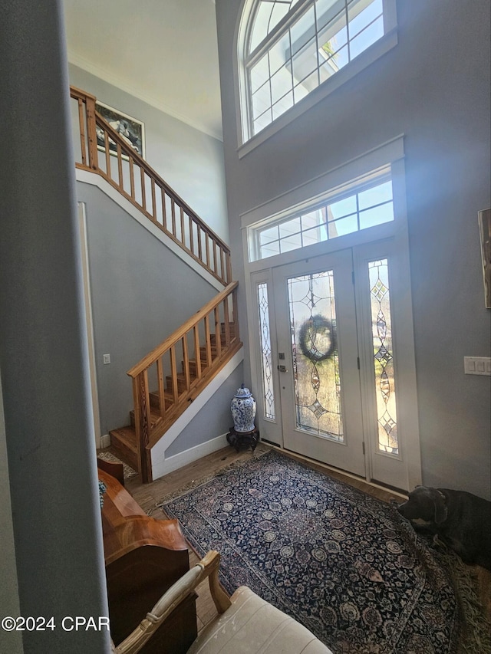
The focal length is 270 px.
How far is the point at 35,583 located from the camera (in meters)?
0.43

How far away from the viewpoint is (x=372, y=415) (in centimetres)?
217

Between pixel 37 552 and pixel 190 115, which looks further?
pixel 190 115

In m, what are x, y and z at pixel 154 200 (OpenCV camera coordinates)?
(-1.22, -1.69, 3.57)

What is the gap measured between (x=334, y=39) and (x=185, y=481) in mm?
4119

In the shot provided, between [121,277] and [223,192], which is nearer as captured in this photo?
[121,277]

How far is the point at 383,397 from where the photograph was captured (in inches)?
83.4

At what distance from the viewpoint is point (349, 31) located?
87.3 inches

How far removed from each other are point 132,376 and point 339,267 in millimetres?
2036

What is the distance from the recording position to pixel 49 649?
43 centimetres

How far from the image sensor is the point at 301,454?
2.71 meters

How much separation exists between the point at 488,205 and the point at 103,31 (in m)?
5.18

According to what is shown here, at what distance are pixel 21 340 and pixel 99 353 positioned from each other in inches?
117

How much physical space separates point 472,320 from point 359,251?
91 centimetres

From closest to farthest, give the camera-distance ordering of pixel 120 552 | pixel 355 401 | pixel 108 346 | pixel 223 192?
pixel 120 552, pixel 355 401, pixel 108 346, pixel 223 192

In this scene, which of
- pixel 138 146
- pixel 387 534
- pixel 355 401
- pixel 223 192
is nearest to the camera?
pixel 387 534

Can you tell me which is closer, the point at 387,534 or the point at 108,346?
the point at 387,534

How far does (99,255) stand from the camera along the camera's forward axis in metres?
3.14

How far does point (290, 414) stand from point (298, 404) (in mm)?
155

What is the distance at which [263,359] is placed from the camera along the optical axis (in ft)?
10.0

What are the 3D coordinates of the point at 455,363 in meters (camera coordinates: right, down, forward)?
(1.38, 0.24, 1.76)

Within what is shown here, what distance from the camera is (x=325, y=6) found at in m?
2.39

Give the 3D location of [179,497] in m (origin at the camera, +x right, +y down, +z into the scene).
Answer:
(-0.54, 1.40, 2.20)
